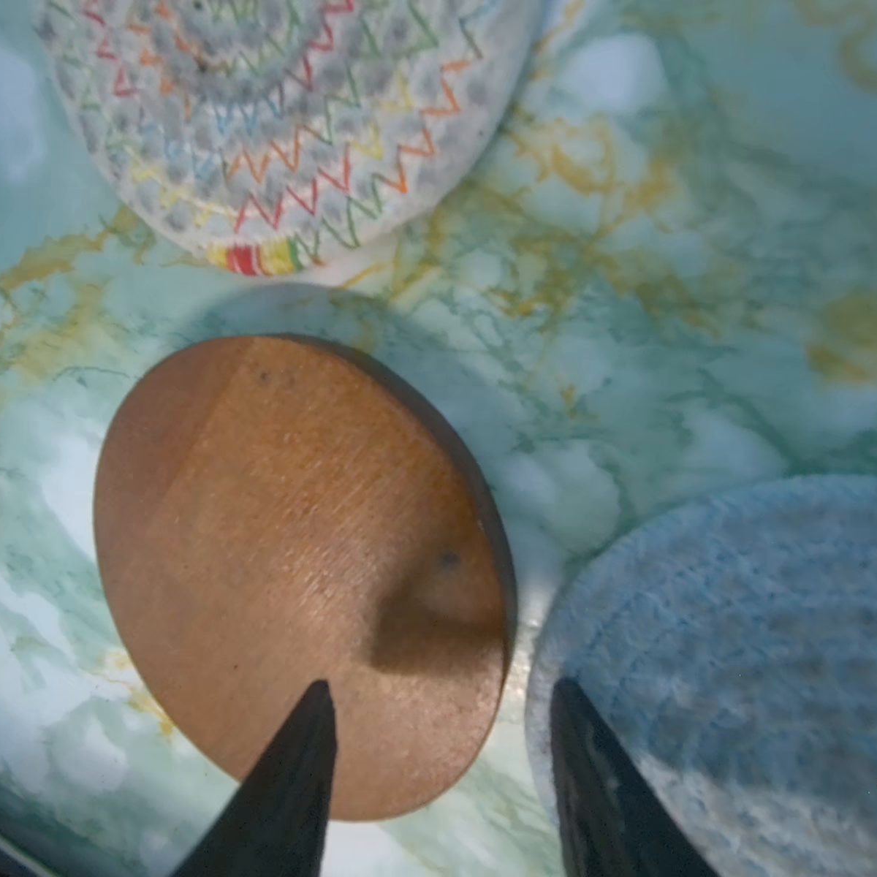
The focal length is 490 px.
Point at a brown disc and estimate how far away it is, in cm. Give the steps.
Pixel: (293, 532)
Opposite edges: (229, 338), (389, 817)
Span in the image = √((389 - 229)² + (817 - 338)²) = 505 px
True span ≈ 10.5 cm
Depth = focal length × true span / span in the image = 490 × 10.5 / 505 = 10.2 cm
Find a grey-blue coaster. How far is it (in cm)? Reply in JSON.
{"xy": [839, 645], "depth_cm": 7.9}
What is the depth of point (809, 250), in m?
0.074
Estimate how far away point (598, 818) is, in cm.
6.8
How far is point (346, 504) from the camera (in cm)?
9.8
